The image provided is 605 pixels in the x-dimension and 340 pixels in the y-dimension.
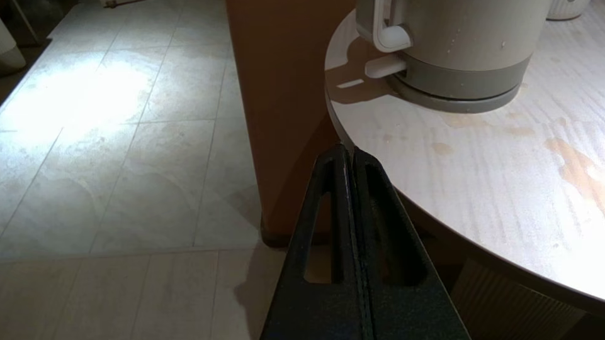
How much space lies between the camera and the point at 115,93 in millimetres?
1873

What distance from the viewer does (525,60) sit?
0.378m

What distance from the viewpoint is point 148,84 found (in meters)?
1.909

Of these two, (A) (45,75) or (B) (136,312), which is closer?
(B) (136,312)

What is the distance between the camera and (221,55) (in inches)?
81.13

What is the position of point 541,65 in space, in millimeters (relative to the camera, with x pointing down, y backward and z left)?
(-120, -469, -275)

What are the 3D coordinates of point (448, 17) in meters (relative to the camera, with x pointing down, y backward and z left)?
(-0.130, -0.349, -0.124)

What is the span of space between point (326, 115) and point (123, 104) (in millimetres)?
1244

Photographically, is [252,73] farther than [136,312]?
No

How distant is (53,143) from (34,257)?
1.847ft

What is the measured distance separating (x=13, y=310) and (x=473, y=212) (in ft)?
4.252

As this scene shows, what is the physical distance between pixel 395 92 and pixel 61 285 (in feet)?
3.839

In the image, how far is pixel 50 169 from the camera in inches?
60.62

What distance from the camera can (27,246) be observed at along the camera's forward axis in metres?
1.295

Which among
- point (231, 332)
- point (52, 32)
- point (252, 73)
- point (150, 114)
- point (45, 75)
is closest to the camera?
point (252, 73)

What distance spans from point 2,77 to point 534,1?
2373mm

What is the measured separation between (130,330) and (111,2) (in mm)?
2169

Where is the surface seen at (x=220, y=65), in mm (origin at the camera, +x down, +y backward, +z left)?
(-502, -1992, 394)

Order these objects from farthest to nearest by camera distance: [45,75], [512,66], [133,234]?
[45,75] > [133,234] > [512,66]

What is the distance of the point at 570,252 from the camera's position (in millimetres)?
290

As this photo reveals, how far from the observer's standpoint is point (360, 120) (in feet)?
1.325

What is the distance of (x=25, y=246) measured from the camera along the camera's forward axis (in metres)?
1.295

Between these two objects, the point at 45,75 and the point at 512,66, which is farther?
the point at 45,75
